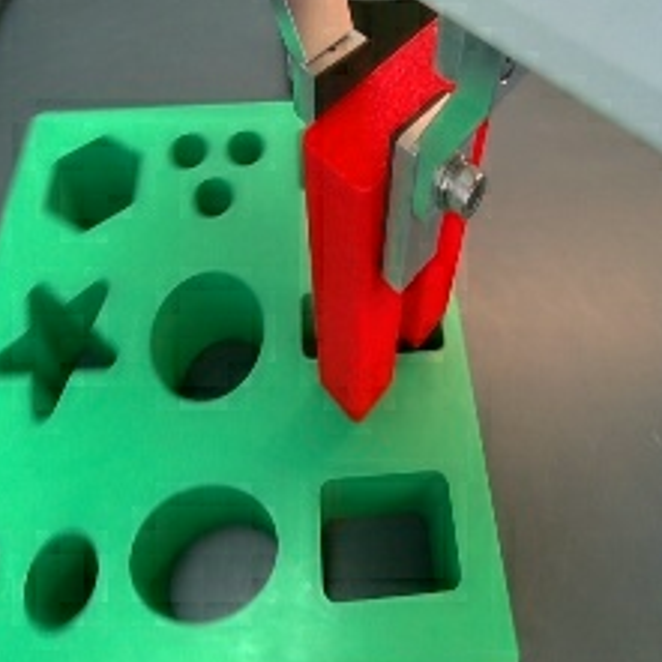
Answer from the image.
3D dist pixel (133, 603) to pixel (585, 55) (centimetres): 18.5
depth of pixel (127, 169) (centimetres): 27.6
camera proximity pixel (585, 55) vs pixel (118, 657): pixel (585, 55)
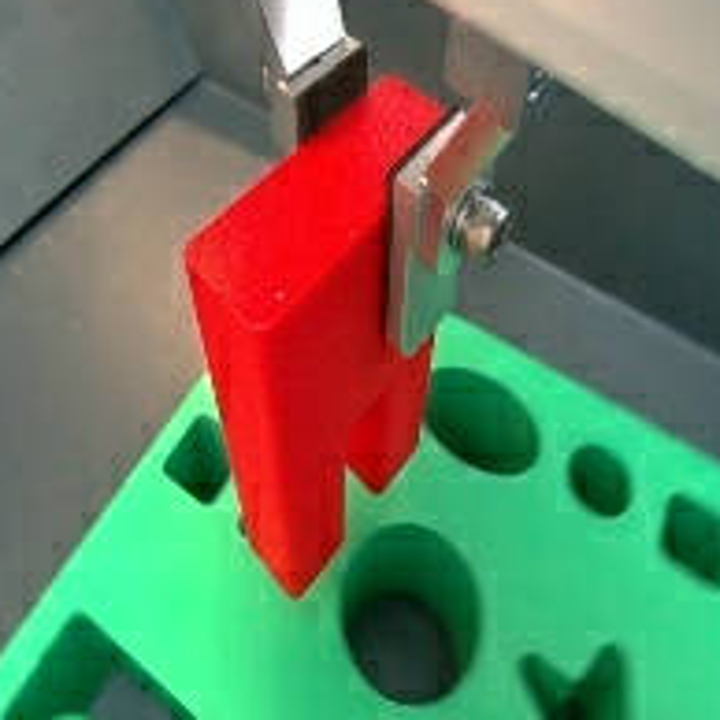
3D dist pixel (655, 83) to pixel (42, 495) (centimetres): 29.5
depth of pixel (90, 692) (centimetres): 22.9
camera proximity pixel (302, 102) vs pixel (655, 83): pixel (655, 83)
